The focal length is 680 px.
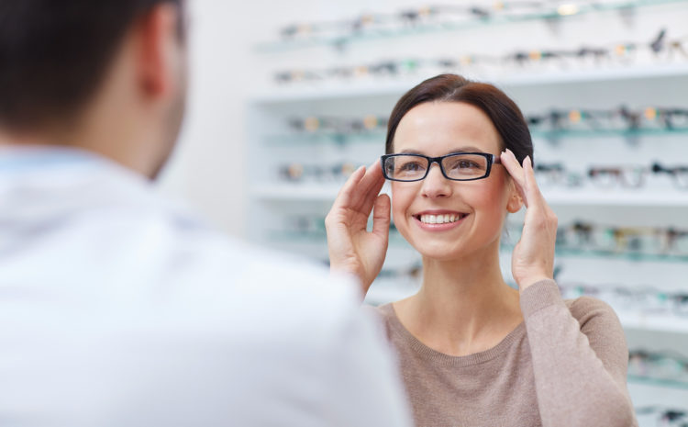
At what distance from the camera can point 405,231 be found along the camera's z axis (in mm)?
1436

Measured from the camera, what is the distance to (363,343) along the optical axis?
1.62ft

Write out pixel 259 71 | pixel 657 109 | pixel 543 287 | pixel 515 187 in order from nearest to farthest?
pixel 543 287 → pixel 515 187 → pixel 657 109 → pixel 259 71

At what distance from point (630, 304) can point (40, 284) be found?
2724 millimetres

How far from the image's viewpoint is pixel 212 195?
12.2ft

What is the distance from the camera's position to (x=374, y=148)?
3.57m

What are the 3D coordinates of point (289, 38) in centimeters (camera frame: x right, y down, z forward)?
(-31, -98, 378)

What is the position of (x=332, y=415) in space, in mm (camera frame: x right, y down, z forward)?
(-8, 143, 477)

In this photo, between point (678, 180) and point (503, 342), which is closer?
point (503, 342)

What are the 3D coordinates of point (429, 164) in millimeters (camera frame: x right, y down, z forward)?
(176, -100, 1386)

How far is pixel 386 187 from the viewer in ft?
10.3

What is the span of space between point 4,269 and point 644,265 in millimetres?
2898

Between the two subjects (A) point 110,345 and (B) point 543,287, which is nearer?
(A) point 110,345

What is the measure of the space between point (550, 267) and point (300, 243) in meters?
2.53

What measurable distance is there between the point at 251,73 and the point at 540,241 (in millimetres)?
2926

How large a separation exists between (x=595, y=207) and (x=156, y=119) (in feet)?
8.95

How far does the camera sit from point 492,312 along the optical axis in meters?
1.41

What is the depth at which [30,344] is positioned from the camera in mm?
447

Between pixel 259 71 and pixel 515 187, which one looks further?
pixel 259 71

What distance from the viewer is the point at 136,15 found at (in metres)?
0.51

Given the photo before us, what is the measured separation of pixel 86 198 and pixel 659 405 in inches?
114

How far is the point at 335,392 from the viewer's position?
47 centimetres

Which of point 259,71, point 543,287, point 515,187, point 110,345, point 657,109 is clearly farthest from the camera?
point 259,71
